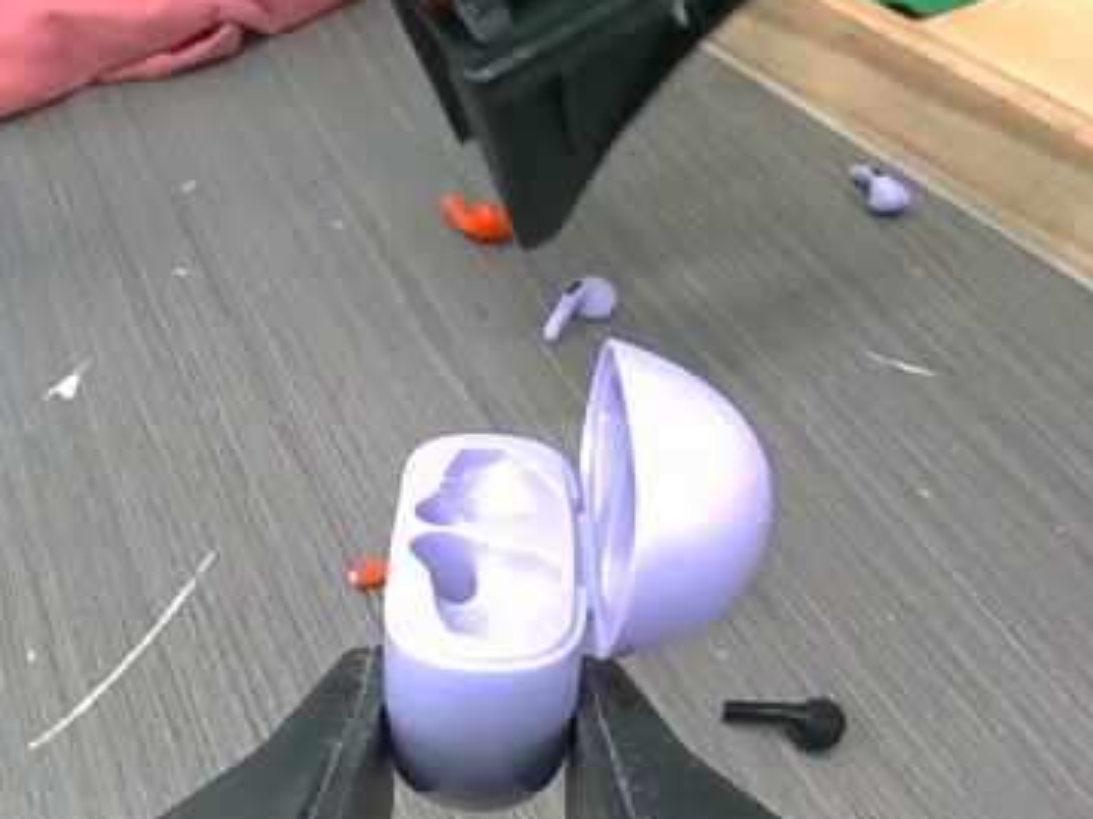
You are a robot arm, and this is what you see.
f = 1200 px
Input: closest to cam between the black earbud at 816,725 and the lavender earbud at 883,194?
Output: the black earbud
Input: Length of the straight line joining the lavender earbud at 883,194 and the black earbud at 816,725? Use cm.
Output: 25.1 cm
